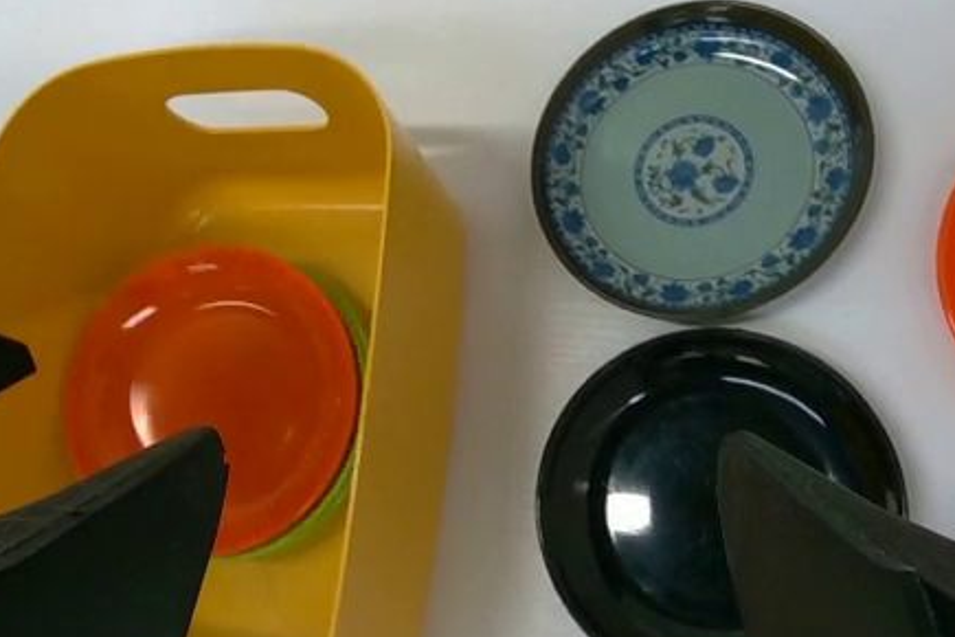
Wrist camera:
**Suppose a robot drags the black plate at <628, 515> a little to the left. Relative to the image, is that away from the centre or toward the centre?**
toward the centre

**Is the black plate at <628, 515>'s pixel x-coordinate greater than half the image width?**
yes

